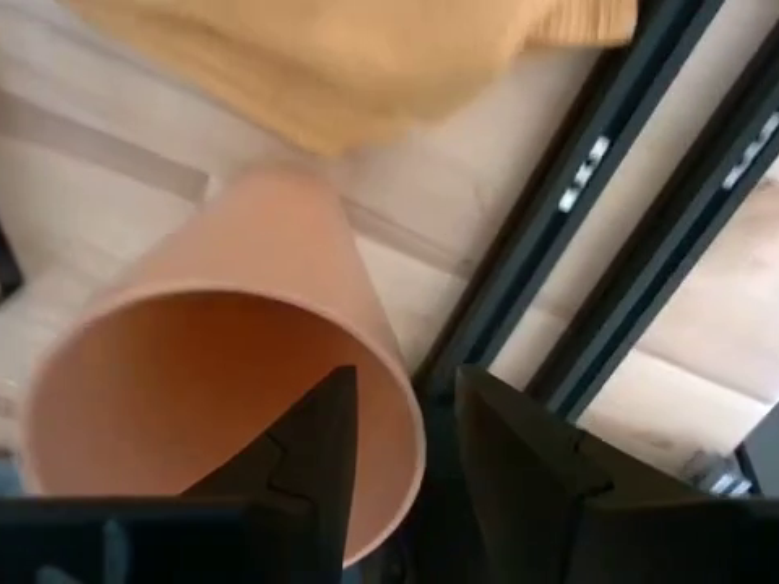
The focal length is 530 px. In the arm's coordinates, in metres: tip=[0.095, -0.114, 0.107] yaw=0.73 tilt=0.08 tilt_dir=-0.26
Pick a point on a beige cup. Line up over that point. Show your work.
Beige cup: pixel (182, 395)
Spot straight below the gripper: (415, 386)
Error right in the image ~ -0.059 m
Error up in the image ~ -0.022 m
Image right, in the arm's axes = (cos(yaw), sin(yaw)) = (cos(0.73), sin(0.73)) = (0.745, 0.667)
Image up, in the arm's axes = (-sin(yaw), cos(yaw)) = (-0.667, 0.745)
Move = error right * image right + error up * image up = -0.059 * (0.745, 0.667) + (-0.022) * (-0.667, 0.745) = (-0.029, -0.056) m
Target = tip + move = (0.095, -0.114) + (-0.029, -0.056) = (0.066, -0.170) m
Distance to move = sqrt((-0.029)**2 + (-0.056)**2) = 0.063 m
Lined up before the move (within 0.02 m)? 0.063 >= 0.02, so no
